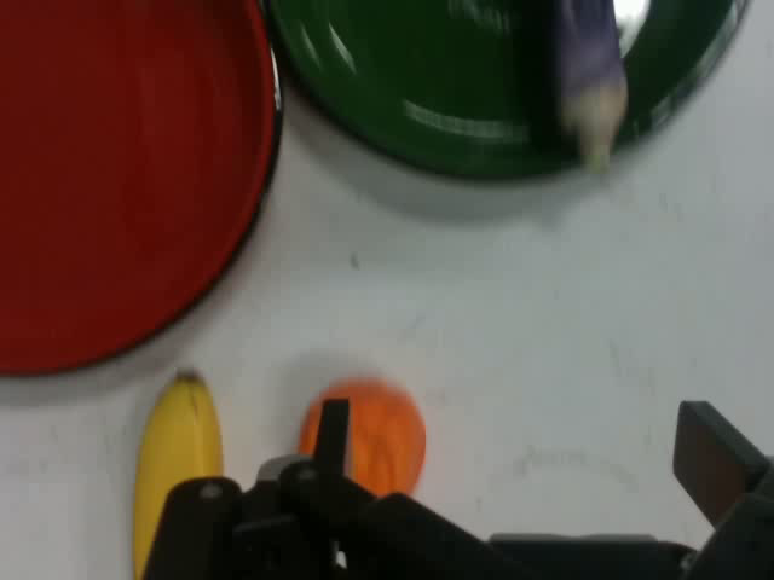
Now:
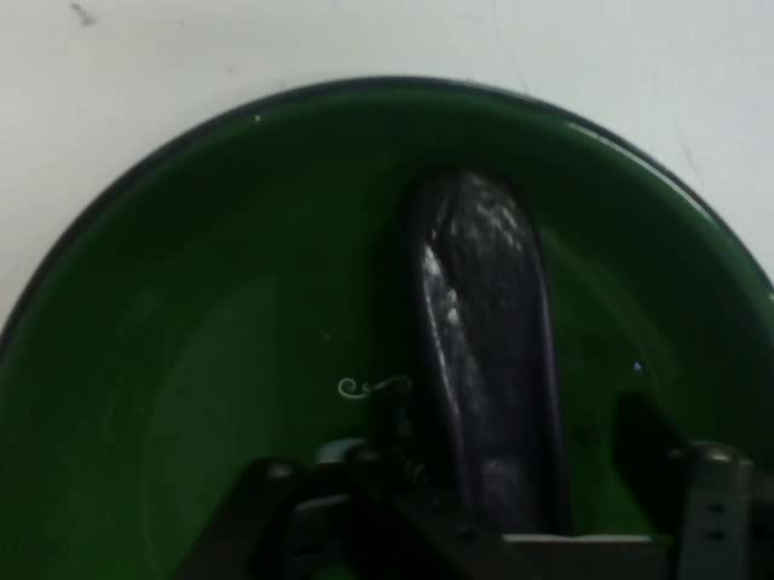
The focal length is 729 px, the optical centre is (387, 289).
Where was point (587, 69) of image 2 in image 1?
out of view
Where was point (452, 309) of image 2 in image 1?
out of view
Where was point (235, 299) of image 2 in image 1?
out of view
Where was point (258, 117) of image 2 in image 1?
out of view
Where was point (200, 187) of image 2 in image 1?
out of view
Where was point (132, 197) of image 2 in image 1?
out of view
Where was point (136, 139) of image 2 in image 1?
out of view
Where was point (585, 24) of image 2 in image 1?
out of view
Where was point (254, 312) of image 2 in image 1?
out of view
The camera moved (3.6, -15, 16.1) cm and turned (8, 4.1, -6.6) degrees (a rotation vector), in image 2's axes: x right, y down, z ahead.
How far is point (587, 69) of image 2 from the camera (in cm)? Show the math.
In image 1: out of view, so can't triangulate
Depth by eye: about 24.5 cm
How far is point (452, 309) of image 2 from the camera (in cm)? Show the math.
In image 1: out of view, so can't triangulate
Depth by eye: about 19.3 cm
